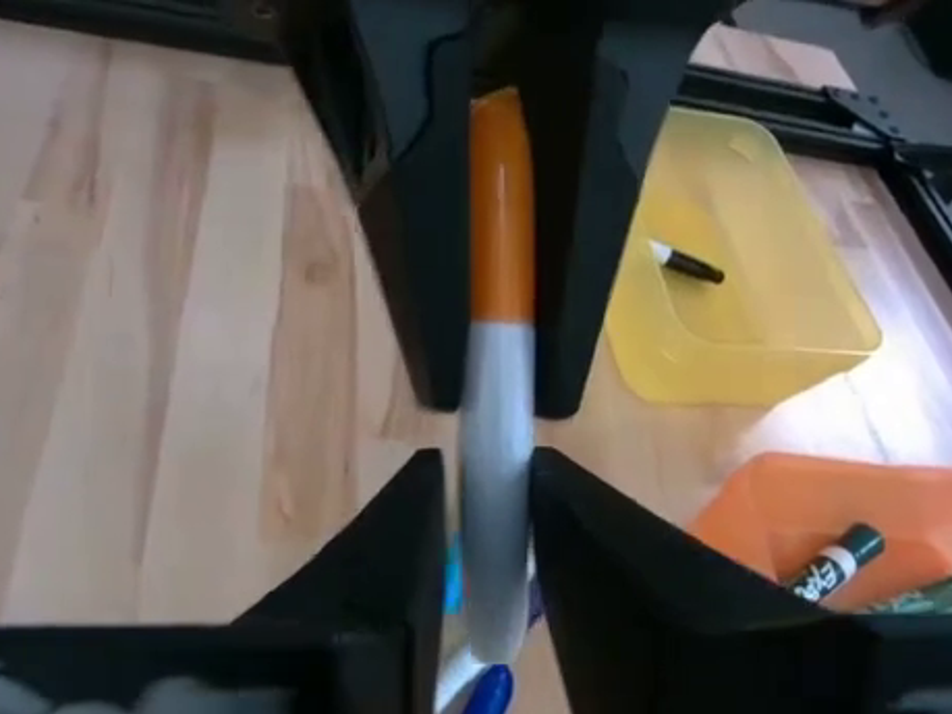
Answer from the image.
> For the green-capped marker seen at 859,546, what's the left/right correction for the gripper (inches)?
7.9in to the right
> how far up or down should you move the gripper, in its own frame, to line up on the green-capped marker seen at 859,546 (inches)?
5.6in down
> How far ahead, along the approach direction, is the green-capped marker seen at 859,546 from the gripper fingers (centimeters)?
Around 18.5cm
